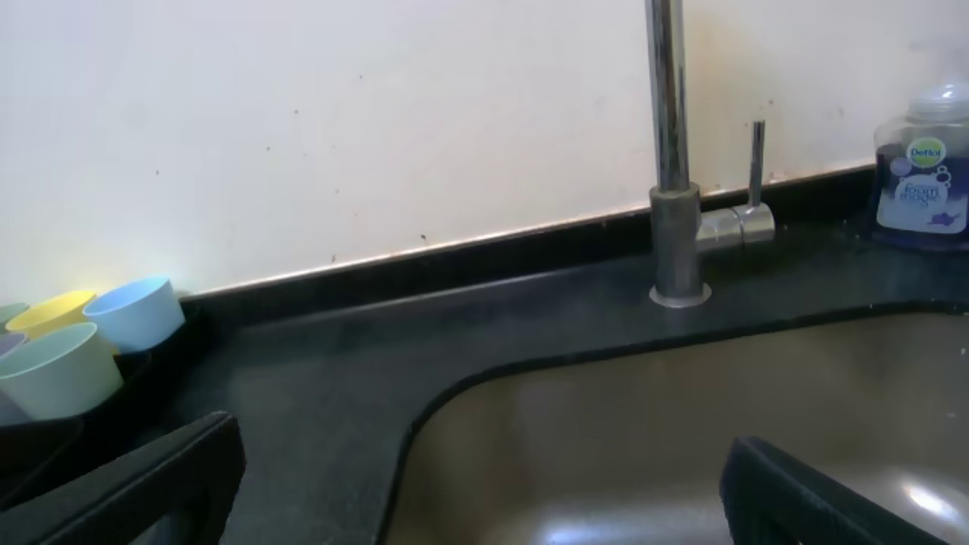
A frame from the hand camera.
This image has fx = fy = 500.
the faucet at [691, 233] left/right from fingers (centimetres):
right 15
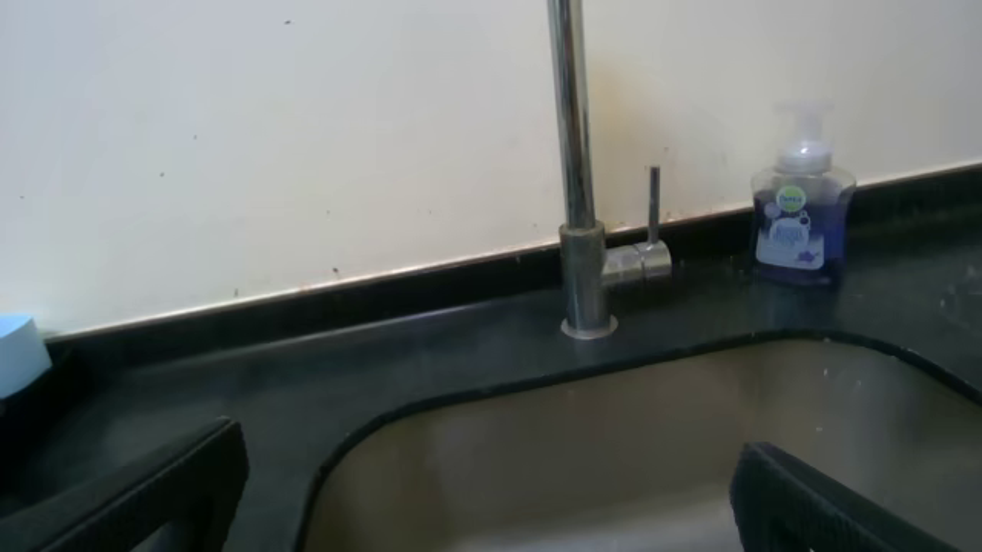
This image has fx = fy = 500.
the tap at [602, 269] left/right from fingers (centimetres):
right 9
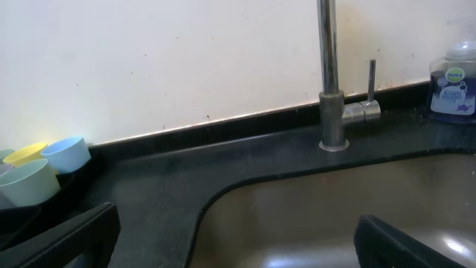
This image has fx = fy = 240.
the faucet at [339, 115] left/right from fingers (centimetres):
right 15
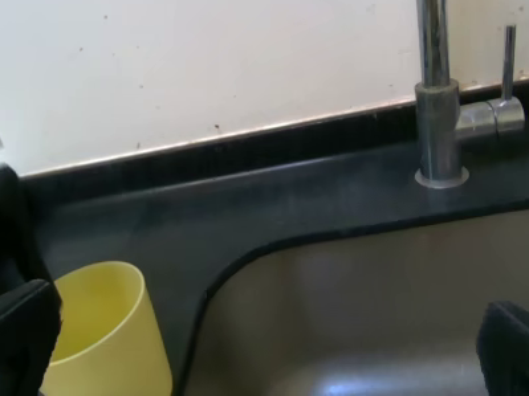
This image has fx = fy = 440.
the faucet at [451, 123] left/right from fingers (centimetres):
right 15
